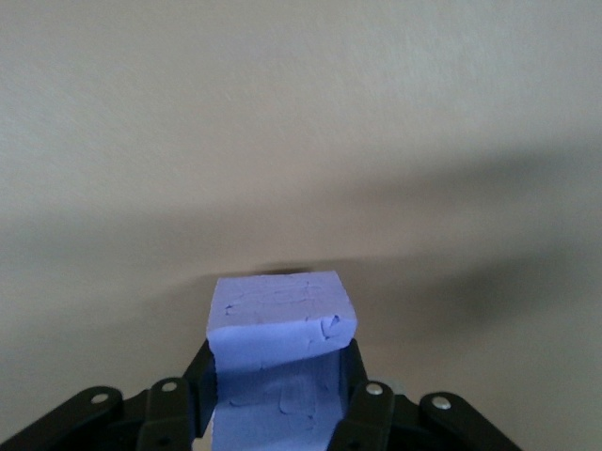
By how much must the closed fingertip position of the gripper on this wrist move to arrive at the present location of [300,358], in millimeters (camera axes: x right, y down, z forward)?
(9, -10, -16)

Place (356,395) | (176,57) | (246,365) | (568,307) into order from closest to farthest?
(356,395) < (246,365) < (176,57) < (568,307)

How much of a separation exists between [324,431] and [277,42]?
18.9 centimetres

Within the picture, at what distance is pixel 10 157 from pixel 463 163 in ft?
0.824

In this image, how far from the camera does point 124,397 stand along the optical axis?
8.98 inches

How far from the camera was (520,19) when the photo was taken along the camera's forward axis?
0.198m

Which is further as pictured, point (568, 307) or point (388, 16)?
point (568, 307)

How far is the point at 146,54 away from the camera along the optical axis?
0.186 m

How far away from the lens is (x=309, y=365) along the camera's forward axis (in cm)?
15.0

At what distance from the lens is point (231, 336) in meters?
0.143

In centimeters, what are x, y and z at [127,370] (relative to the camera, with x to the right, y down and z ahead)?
(-11.0, 8.8, 22.5)

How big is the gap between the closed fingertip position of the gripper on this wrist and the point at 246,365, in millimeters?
23

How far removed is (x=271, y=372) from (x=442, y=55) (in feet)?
0.608

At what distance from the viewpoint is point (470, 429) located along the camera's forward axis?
0.095 m

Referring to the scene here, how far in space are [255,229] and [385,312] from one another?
9.8 cm

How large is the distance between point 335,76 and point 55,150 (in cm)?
15.5

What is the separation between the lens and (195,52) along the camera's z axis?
18.8 centimetres

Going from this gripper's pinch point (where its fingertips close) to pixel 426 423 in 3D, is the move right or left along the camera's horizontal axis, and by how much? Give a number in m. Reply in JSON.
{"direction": "right", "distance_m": 0.045}

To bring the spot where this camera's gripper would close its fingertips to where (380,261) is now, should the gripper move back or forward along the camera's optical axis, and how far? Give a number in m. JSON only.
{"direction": "forward", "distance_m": 0.060}

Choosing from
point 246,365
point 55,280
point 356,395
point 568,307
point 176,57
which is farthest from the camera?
point 568,307

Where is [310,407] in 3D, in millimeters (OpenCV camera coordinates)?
(3, 75, 152)

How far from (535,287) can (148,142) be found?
254mm

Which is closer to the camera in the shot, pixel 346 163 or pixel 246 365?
pixel 246 365

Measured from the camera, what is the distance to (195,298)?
21.7 centimetres

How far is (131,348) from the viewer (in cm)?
22.1

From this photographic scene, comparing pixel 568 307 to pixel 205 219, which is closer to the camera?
pixel 205 219

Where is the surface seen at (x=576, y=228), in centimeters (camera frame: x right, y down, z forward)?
(17.6, -0.1, 23.4)
